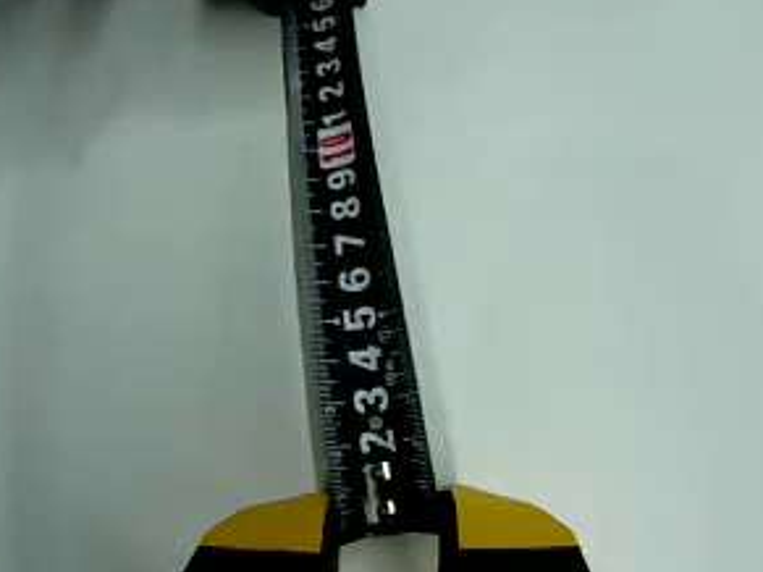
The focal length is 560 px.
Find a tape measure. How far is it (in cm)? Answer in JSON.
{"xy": [363, 376], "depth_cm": 11.7}
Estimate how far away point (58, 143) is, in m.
0.17
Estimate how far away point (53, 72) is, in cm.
18.7
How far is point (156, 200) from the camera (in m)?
0.16
